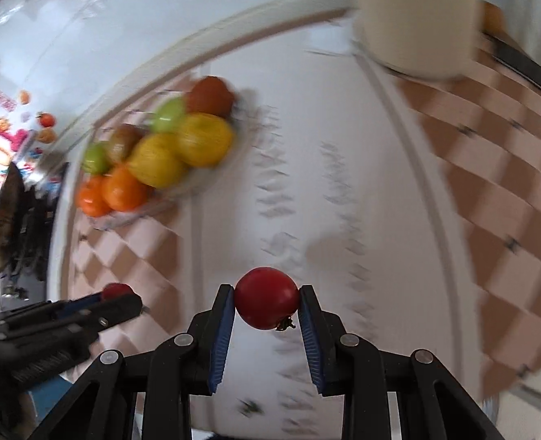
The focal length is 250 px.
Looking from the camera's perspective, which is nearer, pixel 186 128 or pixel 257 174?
pixel 186 128

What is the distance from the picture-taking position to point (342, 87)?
25.3 centimetres

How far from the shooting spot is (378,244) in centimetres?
19.2

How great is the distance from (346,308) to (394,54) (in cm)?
26.9

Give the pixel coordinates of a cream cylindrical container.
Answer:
(414,12)

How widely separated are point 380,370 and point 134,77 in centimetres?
55.9

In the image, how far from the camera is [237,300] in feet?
0.380

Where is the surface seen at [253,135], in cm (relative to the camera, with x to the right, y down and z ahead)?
(-1.8, -9.5, 27.2)

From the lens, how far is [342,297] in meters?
0.189

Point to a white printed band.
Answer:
(308, 179)

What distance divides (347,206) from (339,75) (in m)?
0.171

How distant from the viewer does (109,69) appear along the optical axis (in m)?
0.361

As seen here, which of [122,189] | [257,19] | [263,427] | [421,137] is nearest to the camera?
[263,427]

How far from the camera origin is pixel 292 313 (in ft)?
0.379

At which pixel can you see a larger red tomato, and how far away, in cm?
(266,298), 11.1 cm

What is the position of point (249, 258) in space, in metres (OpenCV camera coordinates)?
(-0.019, 0.035, 0.227)

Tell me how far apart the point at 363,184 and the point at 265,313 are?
152mm

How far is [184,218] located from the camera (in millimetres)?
269

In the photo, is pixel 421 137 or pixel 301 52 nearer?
pixel 421 137

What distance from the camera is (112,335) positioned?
25.9 cm
